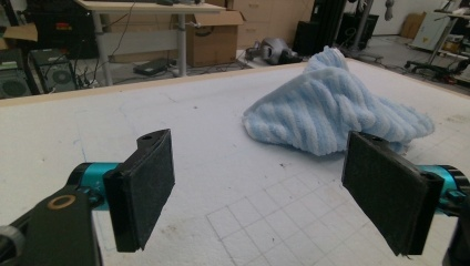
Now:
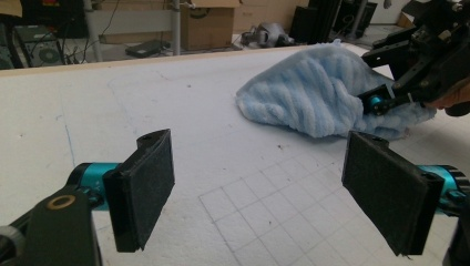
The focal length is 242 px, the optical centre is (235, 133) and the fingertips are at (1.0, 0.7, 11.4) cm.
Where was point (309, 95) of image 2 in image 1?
[312, 115]
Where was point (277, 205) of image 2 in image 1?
[280, 222]
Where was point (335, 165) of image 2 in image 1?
[335, 182]
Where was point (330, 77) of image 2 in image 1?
[334, 94]
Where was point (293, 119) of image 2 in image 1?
[296, 138]
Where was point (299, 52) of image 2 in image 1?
[302, 75]
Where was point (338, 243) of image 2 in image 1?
[338, 259]
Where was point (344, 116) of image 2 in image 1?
[346, 133]
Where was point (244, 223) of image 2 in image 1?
[249, 240]
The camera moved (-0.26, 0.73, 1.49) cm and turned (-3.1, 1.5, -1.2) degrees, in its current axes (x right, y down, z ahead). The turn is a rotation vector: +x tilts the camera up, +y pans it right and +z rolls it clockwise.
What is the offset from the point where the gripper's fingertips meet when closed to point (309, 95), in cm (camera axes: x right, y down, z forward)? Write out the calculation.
Same point in image 1: (312, 115)
Lens distortion: small
Corrected for the turn = (312, 115) rotated by (3.1, -1.5, 1.2) degrees = (306, 104)
Shift in y = 104 - 95 = 9 px, too small to triangulate
Depth: about 26.0 cm
Right of the camera: about 8.1 cm
Down from the camera: about -4.0 cm
From the fingertips = (right, down, depth) - fingertips = (8.1, -4.0, 26.0) - (1.0, 0.7, 11.4) = (7.1, -4.7, 14.6) cm
Between the fingers? no
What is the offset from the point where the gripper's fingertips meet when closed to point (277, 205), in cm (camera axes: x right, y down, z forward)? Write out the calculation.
Same point in image 1: (280, 222)
Lens distortion: small
Corrected for the turn = (280, 222) rotated by (3.1, -1.5, 1.2) degrees = (271, 208)
Shift in x = 271 - 277 = -6 px, too small to triangulate
Depth: about 18.1 cm
Right of the camera = (x - centre x) * depth / focal length = (277 - 235) * 18.1 / 242 = 3.1 cm
Down from the camera = (y - centre y) * depth / focal length = (205 - 133) * 18.1 / 242 = 5.4 cm
From the fingertips = (right, down, depth) - fingertips = (3.1, 5.4, 18.1) - (1.0, 0.7, 11.4) = (2.1, 4.7, 6.7) cm
Between the fingers? no
